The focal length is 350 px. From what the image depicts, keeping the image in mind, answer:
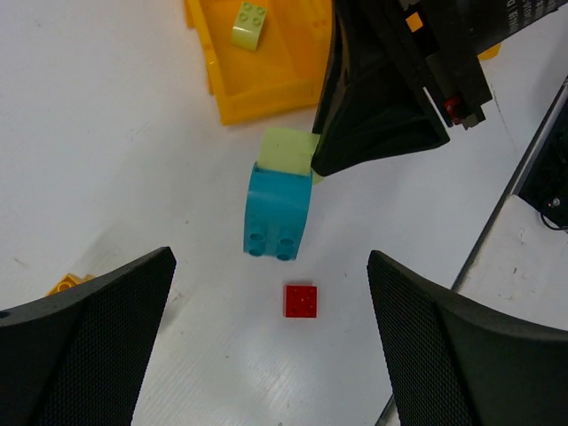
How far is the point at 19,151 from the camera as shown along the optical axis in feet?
1.162

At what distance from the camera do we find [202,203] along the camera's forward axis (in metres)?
0.372

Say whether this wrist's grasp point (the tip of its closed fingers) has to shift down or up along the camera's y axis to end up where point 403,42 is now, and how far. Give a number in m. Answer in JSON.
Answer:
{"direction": "up", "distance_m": 0.087}

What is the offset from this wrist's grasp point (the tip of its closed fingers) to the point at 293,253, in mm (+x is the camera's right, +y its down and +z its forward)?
(12, 4, 48)

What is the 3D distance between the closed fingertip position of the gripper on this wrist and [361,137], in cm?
9.2

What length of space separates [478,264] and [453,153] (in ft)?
0.457

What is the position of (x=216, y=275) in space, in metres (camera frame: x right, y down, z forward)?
(-0.068, 0.063, 0.360)

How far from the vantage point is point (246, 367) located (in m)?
0.347

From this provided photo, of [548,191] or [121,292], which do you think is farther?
[548,191]

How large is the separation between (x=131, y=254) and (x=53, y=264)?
74 millimetres

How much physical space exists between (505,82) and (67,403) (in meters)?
0.567

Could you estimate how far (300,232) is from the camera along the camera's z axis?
0.610 ft

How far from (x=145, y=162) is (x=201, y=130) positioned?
71 millimetres

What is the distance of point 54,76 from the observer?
375mm

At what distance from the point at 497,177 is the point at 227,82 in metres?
0.353

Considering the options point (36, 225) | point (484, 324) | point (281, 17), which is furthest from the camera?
point (281, 17)

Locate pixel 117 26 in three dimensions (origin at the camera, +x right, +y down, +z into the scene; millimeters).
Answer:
(-191, -219, 397)

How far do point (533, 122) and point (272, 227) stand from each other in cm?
45.6

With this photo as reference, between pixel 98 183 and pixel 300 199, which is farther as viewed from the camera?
pixel 98 183

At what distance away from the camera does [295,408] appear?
346mm

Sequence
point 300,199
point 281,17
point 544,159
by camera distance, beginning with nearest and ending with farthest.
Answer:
point 300,199
point 281,17
point 544,159

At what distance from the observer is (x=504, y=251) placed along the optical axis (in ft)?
1.346

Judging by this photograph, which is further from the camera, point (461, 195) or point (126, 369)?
point (461, 195)

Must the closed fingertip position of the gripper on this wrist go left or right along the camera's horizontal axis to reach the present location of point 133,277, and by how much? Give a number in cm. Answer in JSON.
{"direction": "left", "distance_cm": 4.3}

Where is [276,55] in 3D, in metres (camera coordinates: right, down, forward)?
(-0.008, -0.193, 0.418)

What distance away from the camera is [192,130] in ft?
1.267

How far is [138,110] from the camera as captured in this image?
1.252ft
